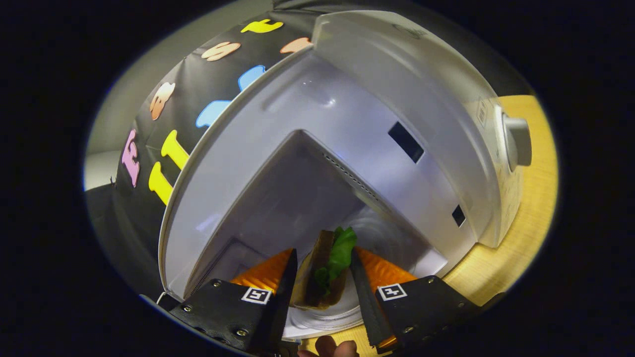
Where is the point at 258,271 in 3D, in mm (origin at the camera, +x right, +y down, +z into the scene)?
(-45, 69, 91)

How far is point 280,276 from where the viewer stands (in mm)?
89

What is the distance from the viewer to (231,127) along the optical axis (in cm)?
5.4

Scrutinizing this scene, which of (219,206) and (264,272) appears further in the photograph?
(264,272)

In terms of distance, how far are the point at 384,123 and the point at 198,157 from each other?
0.276 feet

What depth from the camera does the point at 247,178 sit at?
0.061 metres

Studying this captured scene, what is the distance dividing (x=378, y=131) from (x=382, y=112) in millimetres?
11

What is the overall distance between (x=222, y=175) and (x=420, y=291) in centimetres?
11.5

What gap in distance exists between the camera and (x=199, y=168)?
0.055 metres

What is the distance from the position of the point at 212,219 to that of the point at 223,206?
0.011m

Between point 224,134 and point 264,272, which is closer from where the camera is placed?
point 224,134

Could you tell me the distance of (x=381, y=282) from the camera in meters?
0.078

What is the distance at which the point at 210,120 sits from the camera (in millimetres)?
426

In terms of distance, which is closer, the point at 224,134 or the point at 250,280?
the point at 224,134

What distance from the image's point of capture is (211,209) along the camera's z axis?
6.0 cm

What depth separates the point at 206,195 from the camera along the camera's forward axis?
5.8 cm

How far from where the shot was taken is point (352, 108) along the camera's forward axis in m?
0.061

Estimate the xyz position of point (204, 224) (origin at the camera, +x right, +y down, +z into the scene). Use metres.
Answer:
(-0.057, 0.022, 0.060)

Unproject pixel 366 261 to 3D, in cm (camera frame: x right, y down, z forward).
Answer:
(3.4, 6.7, 10.8)

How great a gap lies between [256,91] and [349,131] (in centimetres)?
4.4

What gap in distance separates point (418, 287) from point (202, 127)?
67.4 cm
